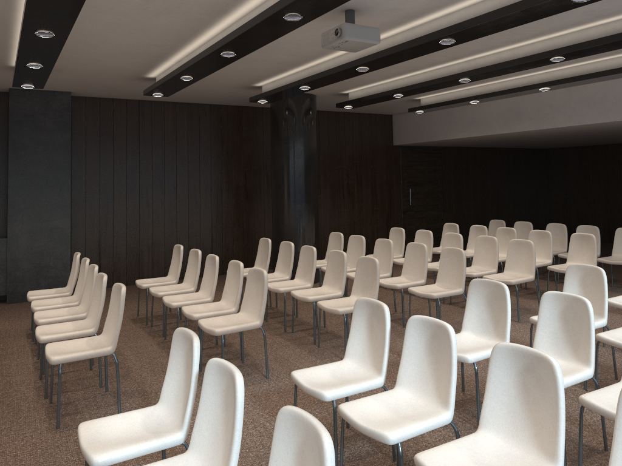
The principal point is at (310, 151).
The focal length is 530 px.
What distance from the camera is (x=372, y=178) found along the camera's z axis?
11656 mm

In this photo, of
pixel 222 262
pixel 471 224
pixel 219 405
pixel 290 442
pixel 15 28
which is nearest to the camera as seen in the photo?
pixel 290 442

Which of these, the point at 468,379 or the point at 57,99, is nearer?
the point at 468,379

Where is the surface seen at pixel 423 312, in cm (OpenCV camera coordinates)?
(142, 204, 670)

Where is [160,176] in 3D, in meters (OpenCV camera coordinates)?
(-2.64, 0.44, 9.30)

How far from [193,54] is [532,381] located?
4.70 metres

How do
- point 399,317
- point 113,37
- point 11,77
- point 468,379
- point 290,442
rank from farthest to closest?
point 11,77 → point 399,317 → point 113,37 → point 468,379 → point 290,442

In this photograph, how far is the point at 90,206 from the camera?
870cm

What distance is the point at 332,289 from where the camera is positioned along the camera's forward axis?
19.5 ft

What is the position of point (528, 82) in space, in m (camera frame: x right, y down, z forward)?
(3.17, -1.00, 7.77)

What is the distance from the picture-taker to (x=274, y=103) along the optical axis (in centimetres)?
893

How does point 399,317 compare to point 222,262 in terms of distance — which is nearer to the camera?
point 399,317

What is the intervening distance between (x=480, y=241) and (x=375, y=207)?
4479 millimetres

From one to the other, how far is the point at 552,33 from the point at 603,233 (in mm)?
9818

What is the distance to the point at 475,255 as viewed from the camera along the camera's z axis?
7.28 metres

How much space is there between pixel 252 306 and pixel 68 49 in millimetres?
3378

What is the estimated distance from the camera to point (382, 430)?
8.39ft

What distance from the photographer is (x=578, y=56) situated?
18.2 ft

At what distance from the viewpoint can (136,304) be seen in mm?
7512

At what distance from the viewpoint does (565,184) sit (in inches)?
562

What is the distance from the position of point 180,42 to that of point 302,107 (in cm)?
352

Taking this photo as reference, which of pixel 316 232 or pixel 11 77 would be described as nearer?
pixel 11 77

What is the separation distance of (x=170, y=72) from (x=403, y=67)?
2.95 metres
